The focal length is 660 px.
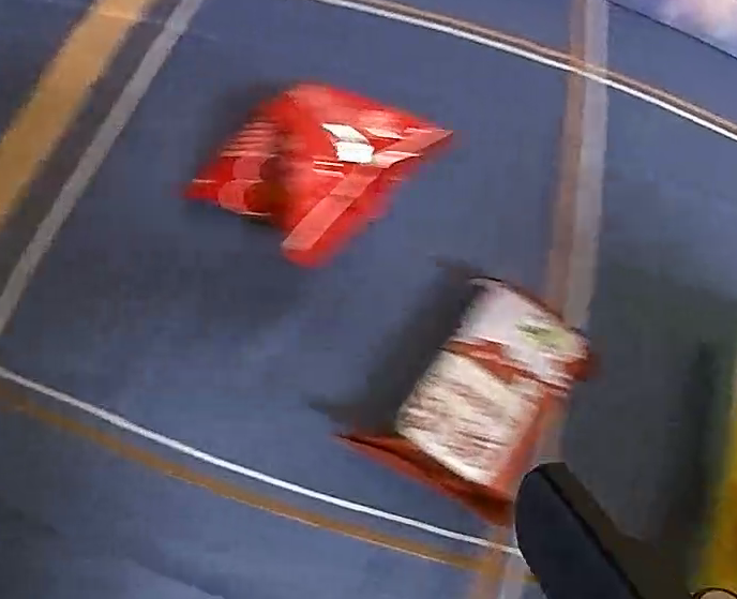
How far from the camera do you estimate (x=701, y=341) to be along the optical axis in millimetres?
246

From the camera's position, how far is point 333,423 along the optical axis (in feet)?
0.70

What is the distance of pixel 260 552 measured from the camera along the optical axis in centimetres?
19.3

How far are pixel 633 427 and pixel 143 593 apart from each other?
0.18m

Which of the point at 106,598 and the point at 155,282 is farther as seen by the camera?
the point at 155,282

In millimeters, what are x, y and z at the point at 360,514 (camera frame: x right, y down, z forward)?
(-1, 68, 202)

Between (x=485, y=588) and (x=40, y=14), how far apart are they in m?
0.32

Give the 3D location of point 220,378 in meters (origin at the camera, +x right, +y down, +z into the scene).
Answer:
(-0.049, 0.027, 0.215)

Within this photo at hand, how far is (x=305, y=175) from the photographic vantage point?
20.2 cm

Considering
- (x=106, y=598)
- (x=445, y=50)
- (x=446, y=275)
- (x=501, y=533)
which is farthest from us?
(x=445, y=50)

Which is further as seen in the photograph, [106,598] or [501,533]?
[501,533]

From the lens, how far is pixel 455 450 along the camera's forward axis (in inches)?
7.53

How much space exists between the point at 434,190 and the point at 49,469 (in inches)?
6.91

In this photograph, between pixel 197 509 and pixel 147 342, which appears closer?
pixel 197 509

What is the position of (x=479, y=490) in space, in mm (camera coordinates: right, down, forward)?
(34, 56, 190)

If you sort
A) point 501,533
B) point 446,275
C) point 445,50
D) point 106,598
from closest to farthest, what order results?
1. point 106,598
2. point 501,533
3. point 446,275
4. point 445,50

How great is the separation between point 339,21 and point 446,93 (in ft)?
0.21

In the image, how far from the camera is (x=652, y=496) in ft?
0.71

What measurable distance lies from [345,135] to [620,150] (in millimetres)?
146

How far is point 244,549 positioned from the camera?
193mm

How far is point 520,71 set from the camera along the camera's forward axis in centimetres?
29.5

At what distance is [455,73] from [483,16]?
0.159 feet

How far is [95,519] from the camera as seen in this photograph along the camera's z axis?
18.8 centimetres
